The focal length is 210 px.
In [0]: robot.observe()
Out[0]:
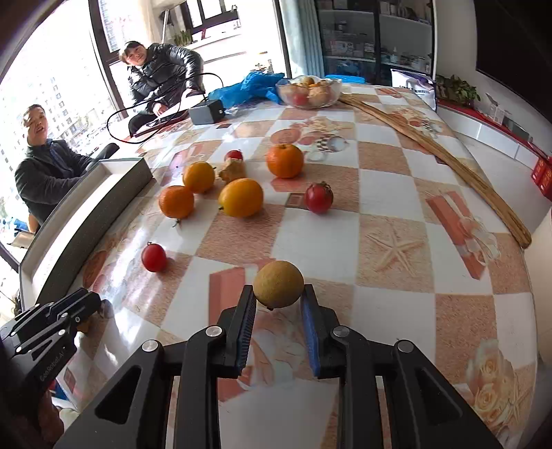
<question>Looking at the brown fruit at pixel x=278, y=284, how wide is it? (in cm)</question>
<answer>The brown fruit at pixel x=278, y=284: about 2.6 cm.</answer>
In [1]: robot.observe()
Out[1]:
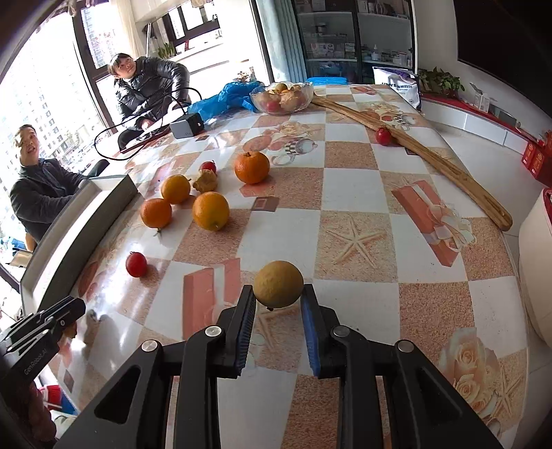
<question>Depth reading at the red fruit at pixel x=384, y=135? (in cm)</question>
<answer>I'd say 22.3 cm.</answer>
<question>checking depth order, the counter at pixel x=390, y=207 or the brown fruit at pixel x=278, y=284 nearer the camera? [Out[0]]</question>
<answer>The brown fruit is closest.</answer>
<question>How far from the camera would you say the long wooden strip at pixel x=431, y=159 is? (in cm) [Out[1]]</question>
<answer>It's about 18.9 cm away.</answer>
